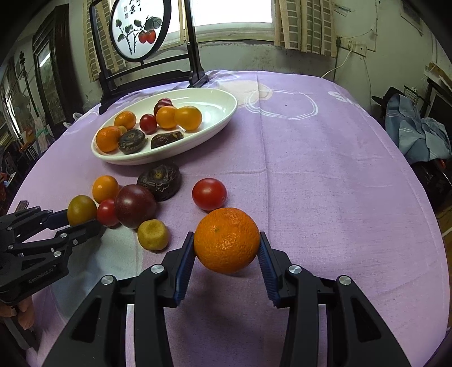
how wide is the mandarin at x=226, y=240, more than 0.08 m? Answer: No
i need the depth for the mandarin at x=226, y=240
Tell me briefly. Answer: Measured from the camera, the mandarin at x=226, y=240 is 0.095 m away.
